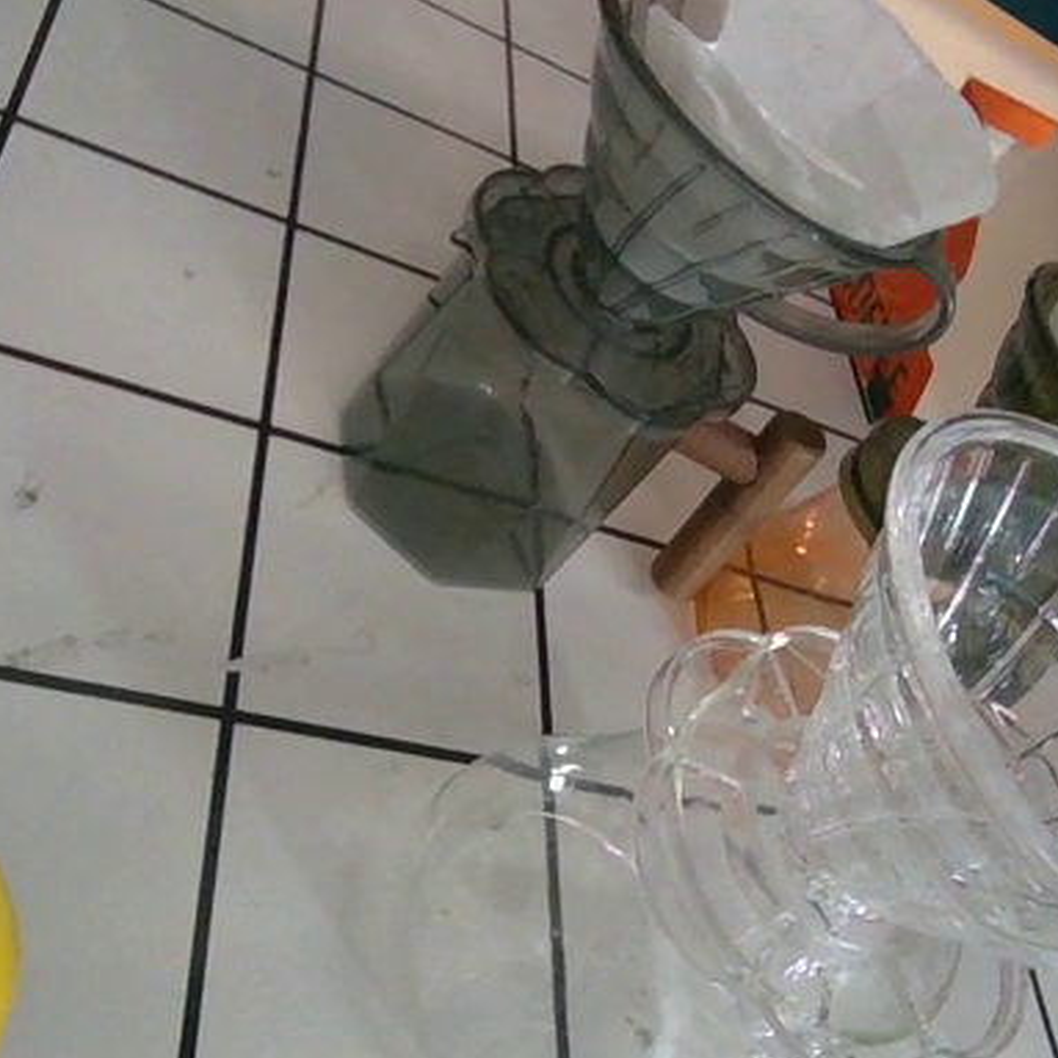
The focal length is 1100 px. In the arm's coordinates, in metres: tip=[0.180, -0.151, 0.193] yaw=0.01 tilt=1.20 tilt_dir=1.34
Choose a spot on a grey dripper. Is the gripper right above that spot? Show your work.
Grey dripper: pixel (691, 203)
Where the gripper would land: below the picture
Error right in the picture ≈ 0.055 m
Error up in the picture ≈ 0.172 m
Picture right, in the arm's axes = (cos(yaw), sin(yaw)) = (cos(0.01), sin(0.01)) = (1.000, 0.010)
Picture up, in the arm's axes = (-sin(yaw), cos(yaw)) = (-0.010, 1.000)
Move = error right × picture right + error up × picture up = 0.055 × (1.000, 0.010) + 0.172 × (-0.010, 1.000) = (0.053, 0.173) m
Goal = tip + move = (0.180, -0.151) + (0.053, 0.173) = (0.233, 0.022) m
Length of the move = √(0.053² + 0.173²) = 0.181 m
Lined up (within 0.02 m)? 0.181 ≥ 0.02, so no
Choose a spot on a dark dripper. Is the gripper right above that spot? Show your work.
Dark dripper: pixel (1026, 382)
Where the gripper would land: below the picture
Error right in the picture ≈ 0.168 m
Error up in the picture ≈ 0.177 m
Picture right, in the arm's axes = (cos(yaw), sin(yaw)) = (cos(0.01), sin(0.01)) = (1.000, 0.010)
Picture up, in the arm's axes = (-sin(yaw), cos(yaw)) = (-0.010, 1.000)
Move = error right × picture right + error up × picture up = 0.168 × (1.000, 0.010) + 0.177 × (-0.010, 1.000) = (0.166, 0.179) m
Goal = tip + move = (0.180, -0.151) + (0.166, 0.179) = (0.346, 0.028) m
Length of the move = √(0.166² + 0.179²) = 0.244 m
Lined up (within 0.02 m)? 0.244 ≥ 0.02, so no
